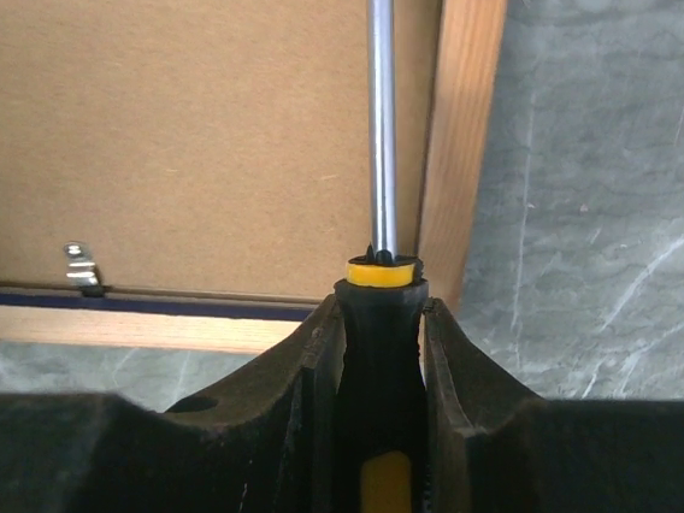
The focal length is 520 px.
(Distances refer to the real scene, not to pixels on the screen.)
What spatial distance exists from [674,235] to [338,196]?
115mm

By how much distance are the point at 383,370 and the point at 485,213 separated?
7.6 centimetres

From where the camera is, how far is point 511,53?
0.463ft

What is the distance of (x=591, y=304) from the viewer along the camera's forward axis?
0.603ft

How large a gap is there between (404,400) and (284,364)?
0.03 meters

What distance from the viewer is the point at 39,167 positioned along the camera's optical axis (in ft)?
0.54

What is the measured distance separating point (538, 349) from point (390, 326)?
10.6cm

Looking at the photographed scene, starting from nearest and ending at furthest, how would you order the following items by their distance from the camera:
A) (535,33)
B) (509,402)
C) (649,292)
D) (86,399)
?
1. (86,399)
2. (509,402)
3. (535,33)
4. (649,292)

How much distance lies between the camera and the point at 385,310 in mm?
116

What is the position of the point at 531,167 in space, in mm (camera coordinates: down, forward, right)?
(-28, 158, 60)

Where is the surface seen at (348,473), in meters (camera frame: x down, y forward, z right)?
(0.048, 0.117, 0.002)

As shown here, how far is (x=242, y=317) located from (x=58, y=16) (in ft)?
0.32

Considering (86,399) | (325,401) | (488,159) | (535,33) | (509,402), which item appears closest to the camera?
(86,399)

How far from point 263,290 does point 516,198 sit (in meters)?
0.09

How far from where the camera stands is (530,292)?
0.601 feet

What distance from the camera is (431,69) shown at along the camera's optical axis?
0.455 feet

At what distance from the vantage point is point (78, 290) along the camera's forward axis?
18.6 centimetres

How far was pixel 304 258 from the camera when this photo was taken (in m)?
0.17

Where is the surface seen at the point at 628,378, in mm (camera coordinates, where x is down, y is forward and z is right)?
(50, 202, 117)

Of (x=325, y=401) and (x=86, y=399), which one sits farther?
(x=325, y=401)

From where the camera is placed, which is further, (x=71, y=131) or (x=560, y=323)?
(x=560, y=323)

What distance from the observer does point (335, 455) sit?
11.7 centimetres

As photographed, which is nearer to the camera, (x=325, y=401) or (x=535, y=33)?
(x=325, y=401)
